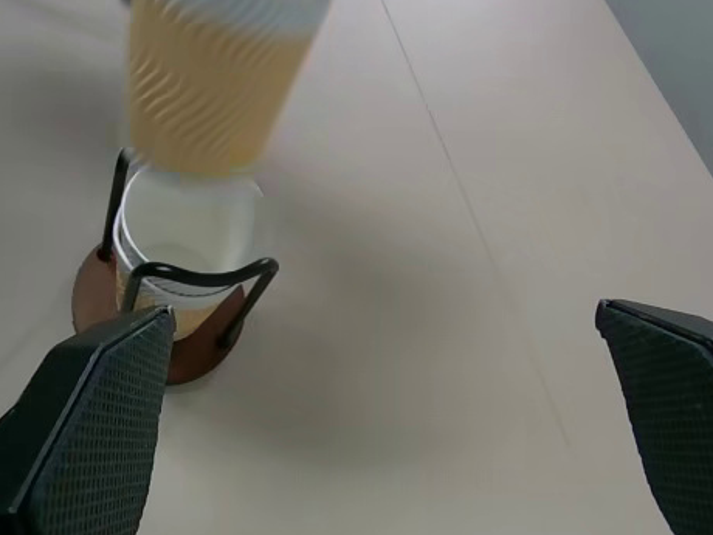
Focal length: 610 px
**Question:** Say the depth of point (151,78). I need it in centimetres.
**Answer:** I'd estimate 19.7 centimetres.

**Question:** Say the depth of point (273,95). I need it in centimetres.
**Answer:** I'd estimate 21.0 centimetres.

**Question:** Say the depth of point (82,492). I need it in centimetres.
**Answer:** I'd estimate 6.7 centimetres.

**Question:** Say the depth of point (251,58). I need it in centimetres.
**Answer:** I'd estimate 19.0 centimetres.

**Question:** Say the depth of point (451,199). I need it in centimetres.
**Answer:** I'd estimate 52.3 centimetres.

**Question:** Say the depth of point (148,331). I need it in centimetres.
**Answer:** I'd estimate 8.9 centimetres.

